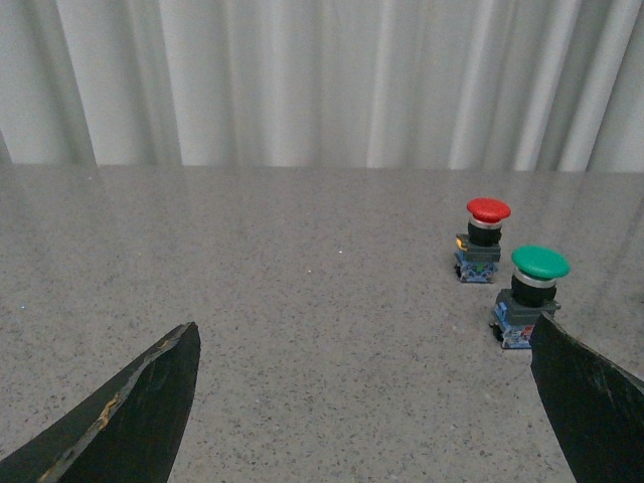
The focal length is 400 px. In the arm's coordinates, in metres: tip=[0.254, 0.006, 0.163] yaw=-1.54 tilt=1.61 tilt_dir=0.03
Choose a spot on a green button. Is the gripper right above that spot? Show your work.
Green button: at (539, 262)
Where the gripper would land: below the picture
Offset right in the picture ~ 0.145 m
Offset up in the picture ~ 0.163 m
Picture right, in the arm's axes = (cos(yaw), sin(yaw)) = (cos(-1.54), sin(-1.54)) = (0.031, -1.000)
Picture up, in the arm's axes = (-sin(yaw), cos(yaw)) = (1.000, 0.031)
Move = offset right * picture right + offset up * picture up = 0.145 * (0.031, -1.000) + 0.163 * (1.000, 0.031) = (0.167, -0.140) m
Goal = tip + move = (0.254, 0.006) + (0.167, -0.140) = (0.421, -0.134) m
Distance to move = sqrt(0.167**2 + (-0.140)**2) = 0.218 m
Lined up (within 0.02 m)? 0.218 >= 0.02, so no
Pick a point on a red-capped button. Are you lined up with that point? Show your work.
Red-capped button: at (488, 210)
Where the gripper would land: below the picture
Offset right in the picture ~ 0.140 m
Offset up in the picture ~ 0.248 m
Picture right, in the arm's axes = (cos(yaw), sin(yaw)) = (cos(-1.54), sin(-1.54)) = (0.031, -1.000)
Picture up, in the arm's axes = (-sin(yaw), cos(yaw)) = (1.000, 0.031)
Move = offset right * picture right + offset up * picture up = 0.140 * (0.031, -1.000) + 0.248 * (1.000, 0.031) = (0.252, -0.132) m
Goal = tip + move = (0.254, 0.006) + (0.252, -0.132) = (0.506, -0.126) m
Distance to move = sqrt(0.252**2 + (-0.132)**2) = 0.284 m
Lined up (within 0.02 m)? 0.284 >= 0.02, so no
